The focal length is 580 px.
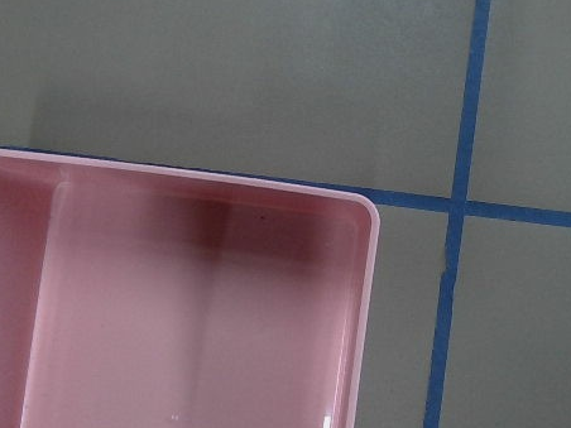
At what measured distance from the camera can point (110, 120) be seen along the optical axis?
42.7cm

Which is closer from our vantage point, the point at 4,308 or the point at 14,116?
the point at 4,308

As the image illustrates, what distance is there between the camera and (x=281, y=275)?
1.335 ft

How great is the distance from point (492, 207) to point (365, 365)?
13.8 cm

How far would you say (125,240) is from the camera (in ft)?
1.378

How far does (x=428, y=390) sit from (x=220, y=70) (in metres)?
0.266

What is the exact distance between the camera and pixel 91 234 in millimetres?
423

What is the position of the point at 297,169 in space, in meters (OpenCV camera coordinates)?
(0.008, -0.031, 0.410)

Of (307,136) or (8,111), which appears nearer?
(307,136)

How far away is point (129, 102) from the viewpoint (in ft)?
1.397

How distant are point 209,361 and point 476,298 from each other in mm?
189

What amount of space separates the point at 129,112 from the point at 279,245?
147 millimetres

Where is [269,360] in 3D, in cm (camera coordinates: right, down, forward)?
(-1.1, 10.1, 40.6)

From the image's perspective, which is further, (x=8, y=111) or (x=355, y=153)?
(x=8, y=111)

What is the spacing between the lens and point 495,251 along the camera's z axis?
0.393m

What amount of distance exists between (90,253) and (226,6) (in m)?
0.203

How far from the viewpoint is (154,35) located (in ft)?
1.395

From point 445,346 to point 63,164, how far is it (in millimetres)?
270

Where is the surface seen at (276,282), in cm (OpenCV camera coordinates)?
(-0.7, 4.7, 40.7)

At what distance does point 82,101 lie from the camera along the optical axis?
1.412 ft

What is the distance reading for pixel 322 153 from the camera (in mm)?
408
